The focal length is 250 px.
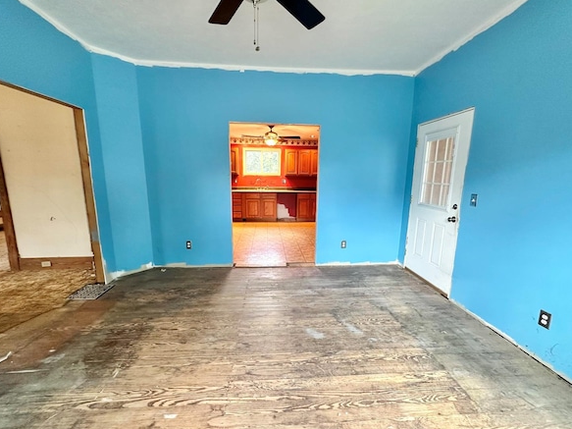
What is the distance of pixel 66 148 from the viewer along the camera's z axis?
326 centimetres

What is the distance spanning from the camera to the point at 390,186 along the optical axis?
11.8ft

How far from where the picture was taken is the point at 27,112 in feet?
10.5

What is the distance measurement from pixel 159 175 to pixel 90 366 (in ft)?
7.41

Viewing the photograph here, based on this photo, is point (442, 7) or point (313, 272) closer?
point (442, 7)

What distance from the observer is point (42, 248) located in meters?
3.43

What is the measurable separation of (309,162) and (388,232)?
14.0 feet

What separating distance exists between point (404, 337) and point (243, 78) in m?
3.35

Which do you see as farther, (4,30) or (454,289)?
(454,289)

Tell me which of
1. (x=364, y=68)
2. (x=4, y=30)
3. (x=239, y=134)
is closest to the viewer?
(x=4, y=30)

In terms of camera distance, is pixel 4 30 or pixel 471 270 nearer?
pixel 4 30

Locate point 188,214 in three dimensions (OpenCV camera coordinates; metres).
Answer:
(-1.34, 0.01, 3.41)

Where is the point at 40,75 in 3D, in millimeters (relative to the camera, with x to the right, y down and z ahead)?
(-2088, -1182, 2123)

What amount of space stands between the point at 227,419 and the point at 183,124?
3.12 m

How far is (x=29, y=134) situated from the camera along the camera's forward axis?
10.6 ft

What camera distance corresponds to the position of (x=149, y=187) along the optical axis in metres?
3.30

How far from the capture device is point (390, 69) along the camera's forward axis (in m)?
3.24

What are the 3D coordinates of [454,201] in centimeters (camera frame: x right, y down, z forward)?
(178, -13, 264)

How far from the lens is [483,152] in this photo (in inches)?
90.7

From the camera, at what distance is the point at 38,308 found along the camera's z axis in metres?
2.45

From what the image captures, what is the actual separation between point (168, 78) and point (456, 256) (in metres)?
3.93

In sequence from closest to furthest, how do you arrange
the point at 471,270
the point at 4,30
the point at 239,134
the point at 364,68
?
the point at 4,30
the point at 471,270
the point at 364,68
the point at 239,134

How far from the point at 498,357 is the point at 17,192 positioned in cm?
559
